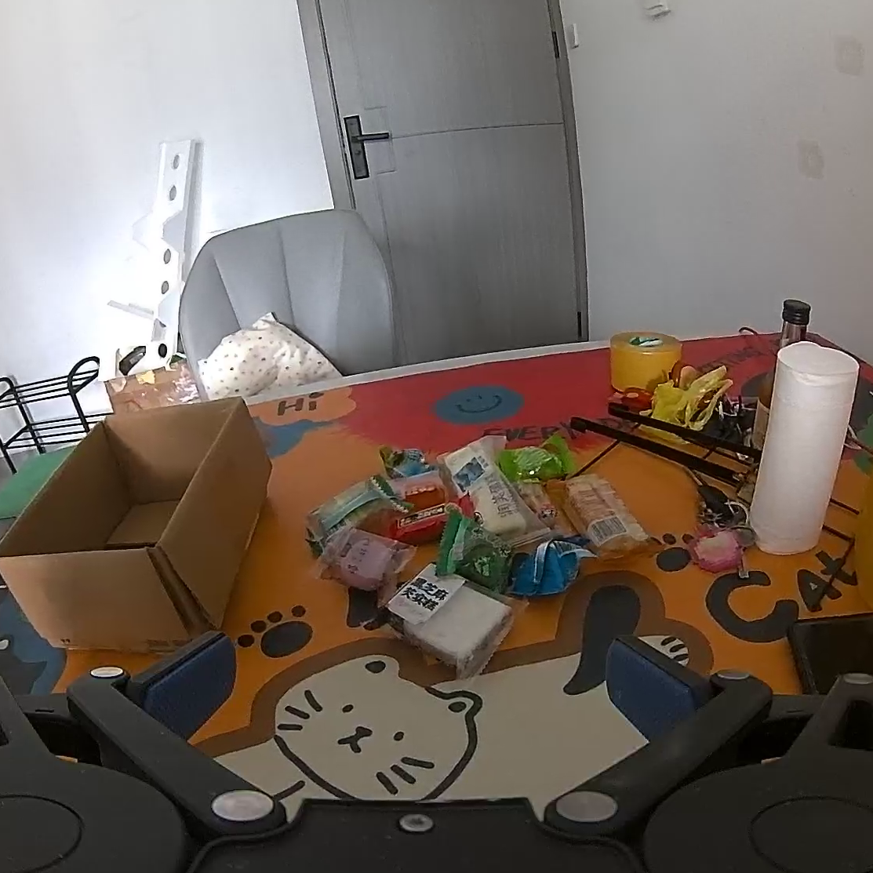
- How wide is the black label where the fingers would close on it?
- About 7.1 centimetres.
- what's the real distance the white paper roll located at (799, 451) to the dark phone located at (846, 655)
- About 13.6 centimetres.
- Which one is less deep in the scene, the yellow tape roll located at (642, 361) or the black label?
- The black label.
